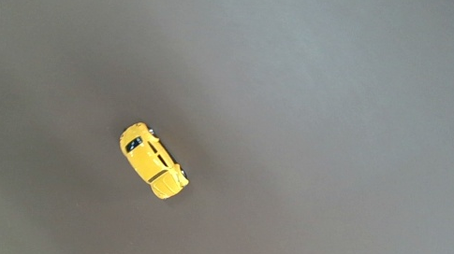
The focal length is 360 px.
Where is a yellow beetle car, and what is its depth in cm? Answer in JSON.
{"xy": [141, 147], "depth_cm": 44.8}
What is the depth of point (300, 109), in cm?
44.4
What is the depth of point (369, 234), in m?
0.477
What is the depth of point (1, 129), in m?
0.508
